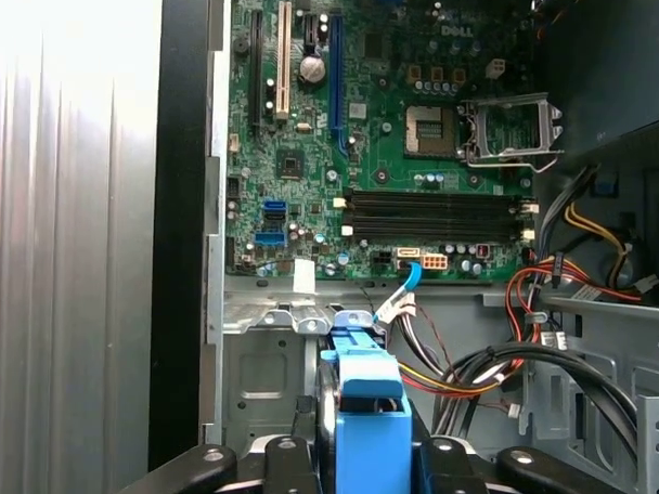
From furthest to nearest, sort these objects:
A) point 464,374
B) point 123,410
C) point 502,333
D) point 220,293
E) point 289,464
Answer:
1. point 502,333
2. point 123,410
3. point 464,374
4. point 220,293
5. point 289,464

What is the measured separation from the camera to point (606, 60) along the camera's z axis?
282 millimetres

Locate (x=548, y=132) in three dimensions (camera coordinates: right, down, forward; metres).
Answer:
(0.168, -0.088, 0.329)

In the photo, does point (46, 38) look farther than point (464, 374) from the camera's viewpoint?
Yes

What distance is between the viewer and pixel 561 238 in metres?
0.36

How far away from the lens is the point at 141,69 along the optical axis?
1.118 feet

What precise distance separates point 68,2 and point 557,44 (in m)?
0.39

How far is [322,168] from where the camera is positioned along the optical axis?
334 mm

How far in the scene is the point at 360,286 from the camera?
340mm

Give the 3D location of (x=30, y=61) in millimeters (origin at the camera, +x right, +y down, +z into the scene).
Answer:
(-235, -146, 333)

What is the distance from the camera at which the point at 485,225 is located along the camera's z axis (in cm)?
33.9

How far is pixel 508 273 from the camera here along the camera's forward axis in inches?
13.57

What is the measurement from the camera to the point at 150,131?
0.34 metres

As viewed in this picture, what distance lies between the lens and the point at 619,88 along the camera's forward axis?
27.0cm

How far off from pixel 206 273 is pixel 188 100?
69mm

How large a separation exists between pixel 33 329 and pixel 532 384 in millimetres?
373

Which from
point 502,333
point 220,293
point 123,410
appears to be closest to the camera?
point 220,293

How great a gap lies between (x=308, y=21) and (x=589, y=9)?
20.1 centimetres

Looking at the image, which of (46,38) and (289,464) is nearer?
(289,464)

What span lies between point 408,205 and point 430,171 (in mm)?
35

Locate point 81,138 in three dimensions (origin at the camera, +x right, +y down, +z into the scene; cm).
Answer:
(-19.5, -8.6, 33.4)

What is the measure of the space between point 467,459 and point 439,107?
295 millimetres

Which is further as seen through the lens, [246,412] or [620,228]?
[620,228]
